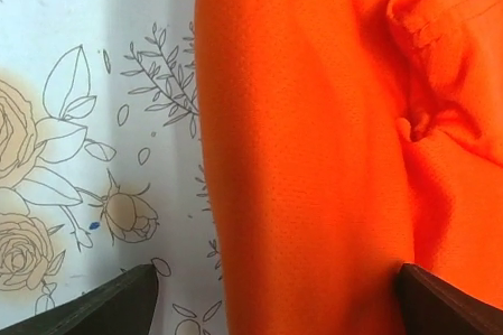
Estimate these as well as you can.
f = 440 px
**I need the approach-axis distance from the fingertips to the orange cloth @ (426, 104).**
5.0 centimetres along the approach axis.

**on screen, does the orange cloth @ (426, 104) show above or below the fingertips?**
The orange cloth @ (426, 104) appears above the fingertips in the image.

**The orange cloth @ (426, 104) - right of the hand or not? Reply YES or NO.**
YES

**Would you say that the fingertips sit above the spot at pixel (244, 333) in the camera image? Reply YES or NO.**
YES.

